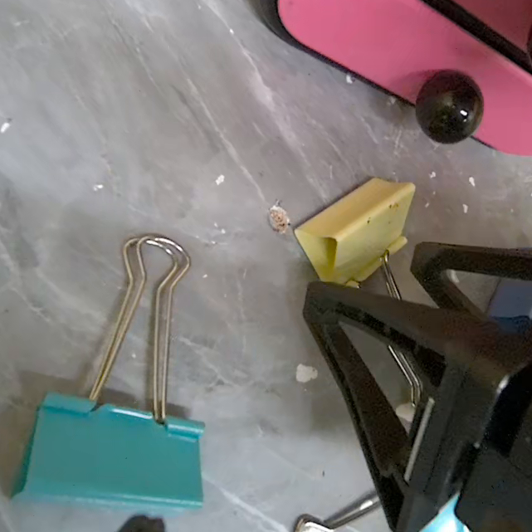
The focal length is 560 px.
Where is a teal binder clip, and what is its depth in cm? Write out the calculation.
Position in the image: (107, 457)
Opposite edges: (106, 506), (136, 236)
Span in pixels = √((136 − 106)² + (506 − 236)²) = 272 px
True span ≈ 8.0 cm
Distance = focal length × true span / span in pixels = 560 × 8.0 / 272 = 16.5 cm
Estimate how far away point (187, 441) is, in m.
0.179
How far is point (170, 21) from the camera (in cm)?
21.9
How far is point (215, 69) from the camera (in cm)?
22.7
